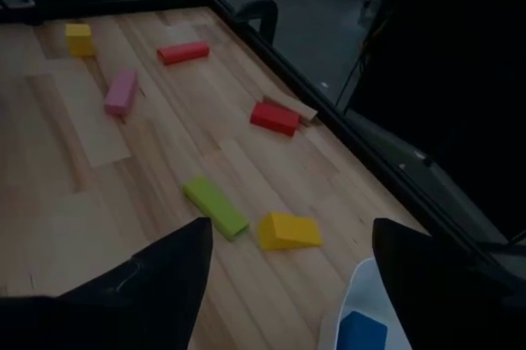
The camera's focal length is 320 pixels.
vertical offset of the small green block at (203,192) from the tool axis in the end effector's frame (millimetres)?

Down: 76 mm.

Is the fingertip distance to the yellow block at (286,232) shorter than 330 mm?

Yes.

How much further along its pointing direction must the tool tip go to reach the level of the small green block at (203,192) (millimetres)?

Around 203 mm.

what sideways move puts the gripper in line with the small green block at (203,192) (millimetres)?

Left: 72 mm.

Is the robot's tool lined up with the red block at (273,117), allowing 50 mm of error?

Yes.

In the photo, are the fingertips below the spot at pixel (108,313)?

No.

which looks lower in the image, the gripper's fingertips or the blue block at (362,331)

The blue block at (362,331).

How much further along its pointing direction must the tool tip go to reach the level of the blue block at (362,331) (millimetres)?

Around 95 mm.

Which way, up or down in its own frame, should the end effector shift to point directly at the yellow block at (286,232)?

Down.

